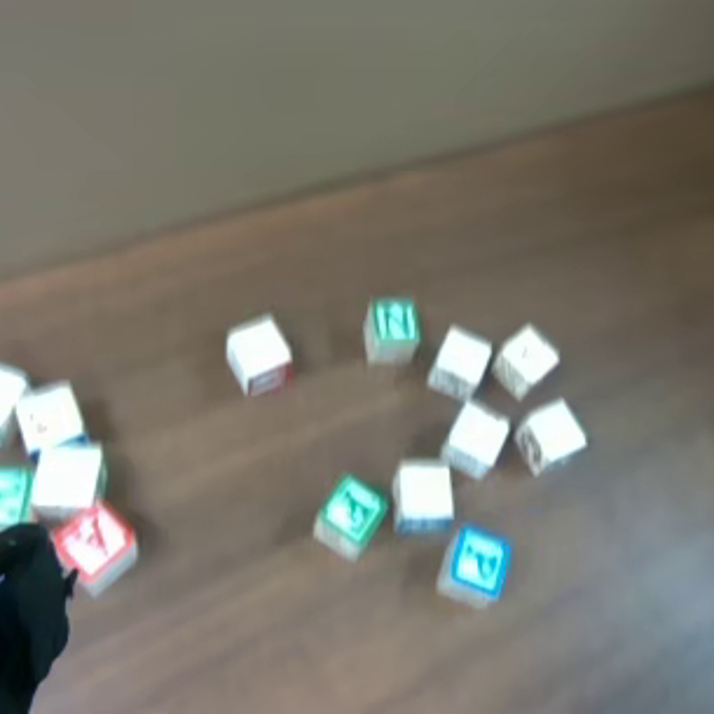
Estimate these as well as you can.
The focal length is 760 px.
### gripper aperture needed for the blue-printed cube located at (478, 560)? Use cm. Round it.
4

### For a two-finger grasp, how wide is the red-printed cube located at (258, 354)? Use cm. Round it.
4

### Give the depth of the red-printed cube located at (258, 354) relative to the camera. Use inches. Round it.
18

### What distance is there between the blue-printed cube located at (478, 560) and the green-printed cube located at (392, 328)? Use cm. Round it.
15

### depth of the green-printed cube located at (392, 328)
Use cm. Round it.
49

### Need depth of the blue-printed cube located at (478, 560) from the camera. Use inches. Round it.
17

